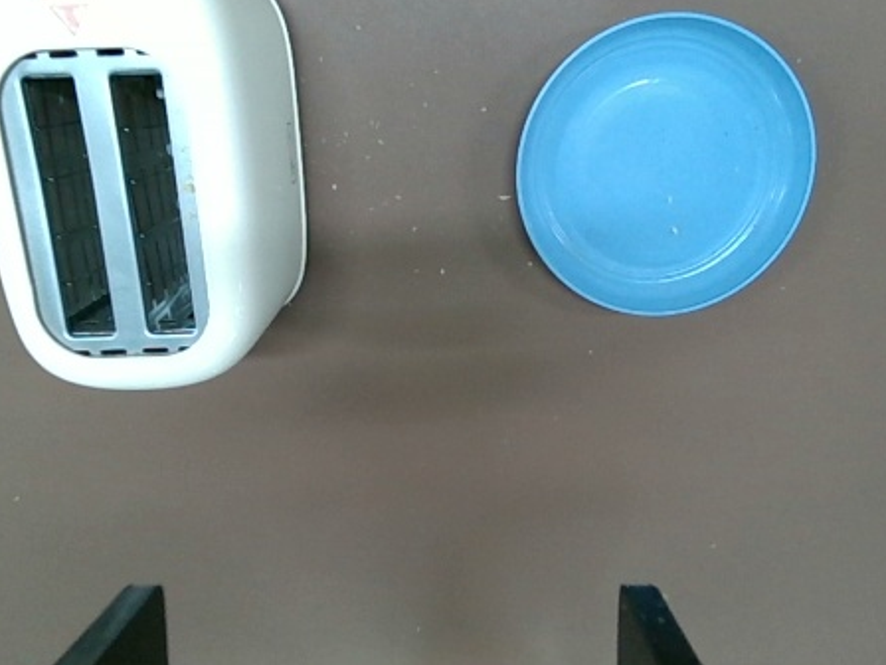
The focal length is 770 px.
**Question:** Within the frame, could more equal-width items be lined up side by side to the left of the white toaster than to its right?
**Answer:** no

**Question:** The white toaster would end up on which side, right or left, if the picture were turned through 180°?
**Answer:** right

